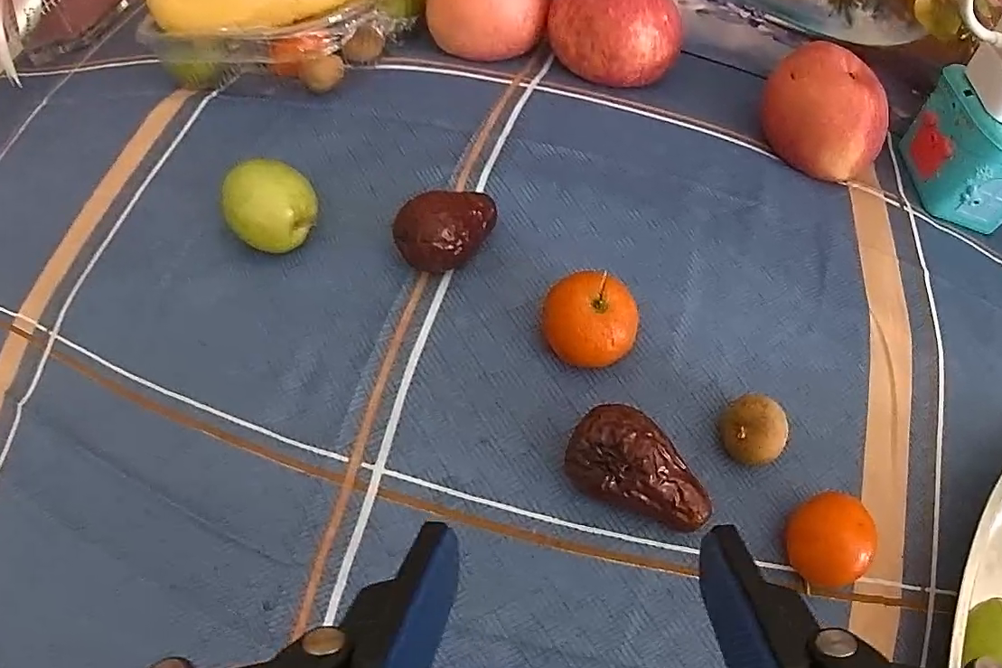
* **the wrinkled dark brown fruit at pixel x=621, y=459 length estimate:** 0.048 m
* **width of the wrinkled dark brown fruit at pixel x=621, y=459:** 0.029 m
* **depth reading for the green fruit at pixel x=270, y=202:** 0.200 m
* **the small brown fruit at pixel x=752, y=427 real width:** 0.026 m
